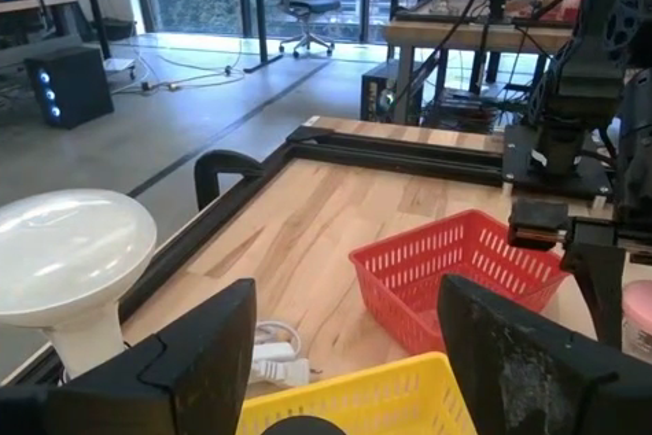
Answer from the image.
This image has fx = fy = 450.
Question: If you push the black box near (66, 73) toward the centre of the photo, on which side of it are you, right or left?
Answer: left

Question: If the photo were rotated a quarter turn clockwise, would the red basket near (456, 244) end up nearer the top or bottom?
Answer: bottom

